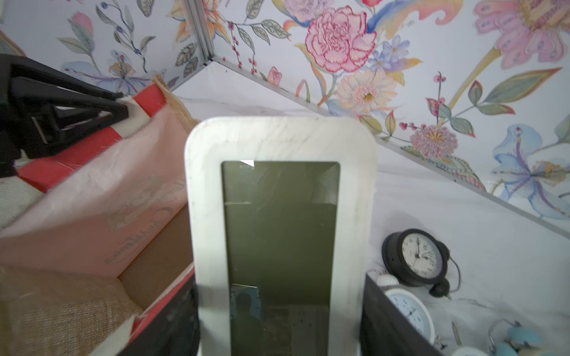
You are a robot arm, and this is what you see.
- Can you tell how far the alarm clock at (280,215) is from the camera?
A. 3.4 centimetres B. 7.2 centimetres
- B. 7.2 centimetres
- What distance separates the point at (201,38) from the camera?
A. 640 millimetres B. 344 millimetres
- A. 640 millimetres
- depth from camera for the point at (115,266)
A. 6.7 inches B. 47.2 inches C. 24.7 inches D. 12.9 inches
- D. 12.9 inches
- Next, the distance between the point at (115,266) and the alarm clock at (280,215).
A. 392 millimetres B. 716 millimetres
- A. 392 millimetres
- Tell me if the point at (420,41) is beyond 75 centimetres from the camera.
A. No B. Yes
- A. No
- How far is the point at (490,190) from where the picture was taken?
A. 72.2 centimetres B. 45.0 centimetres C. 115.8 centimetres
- B. 45.0 centimetres
